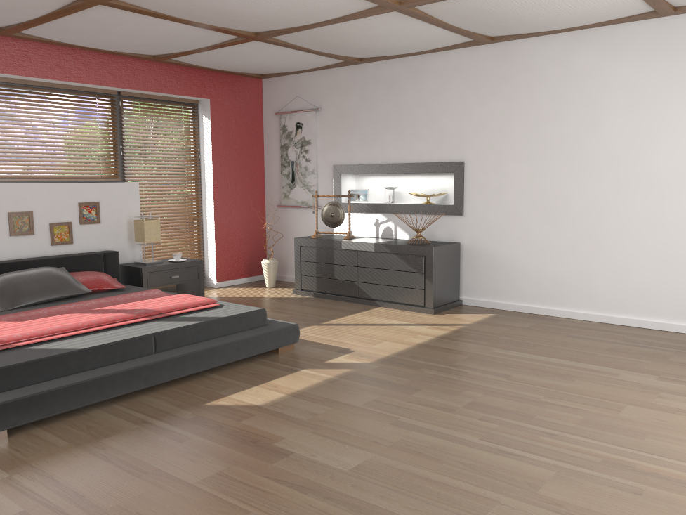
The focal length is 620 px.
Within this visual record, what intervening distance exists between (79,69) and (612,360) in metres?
5.08

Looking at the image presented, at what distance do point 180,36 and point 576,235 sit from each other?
364 centimetres

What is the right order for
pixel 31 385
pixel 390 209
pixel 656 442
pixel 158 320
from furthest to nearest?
pixel 390 209
pixel 158 320
pixel 31 385
pixel 656 442

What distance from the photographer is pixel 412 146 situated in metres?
6.22

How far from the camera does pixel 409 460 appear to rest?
2.67m

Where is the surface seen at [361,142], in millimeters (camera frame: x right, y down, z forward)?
(194, -1214, 6614)

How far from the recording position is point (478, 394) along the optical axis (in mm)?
3486

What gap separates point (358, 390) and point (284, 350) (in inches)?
38.2

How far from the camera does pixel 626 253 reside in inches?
198

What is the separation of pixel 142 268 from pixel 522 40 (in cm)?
395

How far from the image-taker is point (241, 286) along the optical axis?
721 centimetres

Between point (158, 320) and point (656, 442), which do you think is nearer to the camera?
point (656, 442)

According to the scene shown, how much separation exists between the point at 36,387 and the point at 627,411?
118 inches

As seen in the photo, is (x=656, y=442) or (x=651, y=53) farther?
(x=651, y=53)

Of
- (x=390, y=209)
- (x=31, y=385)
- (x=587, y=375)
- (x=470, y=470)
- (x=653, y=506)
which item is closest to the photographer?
(x=653, y=506)

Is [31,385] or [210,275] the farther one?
[210,275]

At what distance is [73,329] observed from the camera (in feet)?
12.0

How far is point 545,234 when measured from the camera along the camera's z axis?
17.9ft

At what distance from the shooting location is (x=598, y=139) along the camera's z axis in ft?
16.7

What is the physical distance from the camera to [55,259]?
5.35 metres

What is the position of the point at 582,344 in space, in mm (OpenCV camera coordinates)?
(1745, 635, 4520)

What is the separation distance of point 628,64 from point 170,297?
396 centimetres

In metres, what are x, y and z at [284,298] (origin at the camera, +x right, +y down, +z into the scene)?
(-0.61, 0.42, 6.44)
